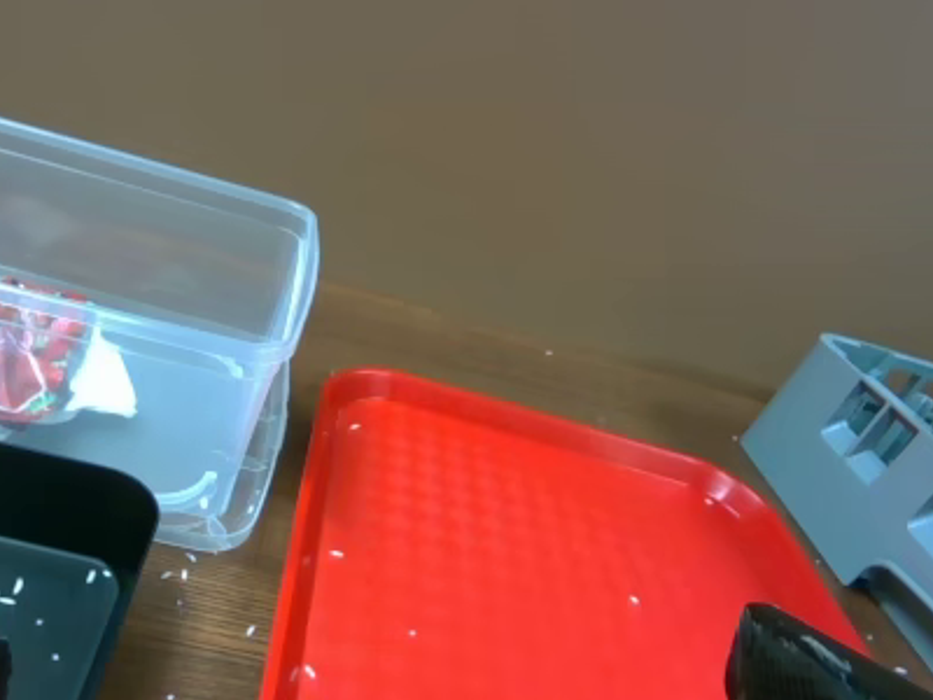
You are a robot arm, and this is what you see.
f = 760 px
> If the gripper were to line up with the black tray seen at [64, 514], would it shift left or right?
left
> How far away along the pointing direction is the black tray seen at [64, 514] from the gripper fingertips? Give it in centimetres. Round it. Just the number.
17
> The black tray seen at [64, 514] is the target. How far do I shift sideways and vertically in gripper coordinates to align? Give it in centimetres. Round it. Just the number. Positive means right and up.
(-12, -11)
